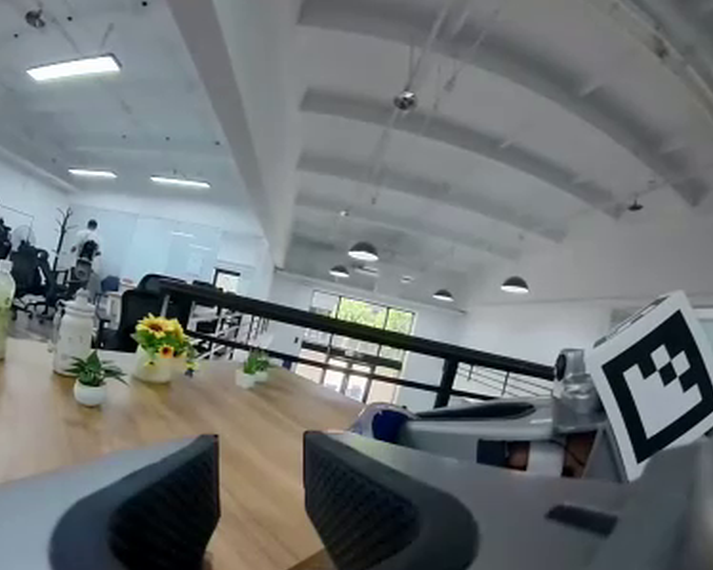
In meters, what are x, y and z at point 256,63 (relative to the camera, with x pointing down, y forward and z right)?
(-1.450, 1.535, -0.541)

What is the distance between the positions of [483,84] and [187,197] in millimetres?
5158

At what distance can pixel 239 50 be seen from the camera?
3.971ft

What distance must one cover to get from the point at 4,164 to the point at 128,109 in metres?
2.69

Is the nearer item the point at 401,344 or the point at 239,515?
the point at 239,515

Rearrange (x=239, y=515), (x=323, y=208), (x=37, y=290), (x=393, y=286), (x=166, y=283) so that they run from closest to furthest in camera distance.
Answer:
(x=239, y=515) < (x=166, y=283) < (x=37, y=290) < (x=323, y=208) < (x=393, y=286)

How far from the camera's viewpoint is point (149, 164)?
4.43 meters

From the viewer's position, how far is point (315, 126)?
12.381ft

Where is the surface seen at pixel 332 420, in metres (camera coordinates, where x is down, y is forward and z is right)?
(0.357, 0.725, -0.049)

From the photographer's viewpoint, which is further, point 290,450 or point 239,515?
point 290,450

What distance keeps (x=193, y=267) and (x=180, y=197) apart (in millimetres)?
1527

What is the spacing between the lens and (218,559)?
18.9 cm

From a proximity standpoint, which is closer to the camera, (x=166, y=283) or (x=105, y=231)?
(x=166, y=283)

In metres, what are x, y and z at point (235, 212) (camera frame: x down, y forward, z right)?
(-1.476, 5.240, -2.313)

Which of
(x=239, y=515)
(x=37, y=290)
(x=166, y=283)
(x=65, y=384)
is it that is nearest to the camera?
(x=239, y=515)

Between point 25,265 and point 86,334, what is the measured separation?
3.85 metres

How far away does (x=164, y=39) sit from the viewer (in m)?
2.04

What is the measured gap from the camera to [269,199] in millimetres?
3199

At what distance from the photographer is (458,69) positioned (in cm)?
252.5

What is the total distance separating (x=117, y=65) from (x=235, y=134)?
146.8cm

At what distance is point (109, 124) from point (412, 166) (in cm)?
499.8

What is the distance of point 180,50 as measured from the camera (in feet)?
7.33

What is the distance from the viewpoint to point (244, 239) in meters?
5.41
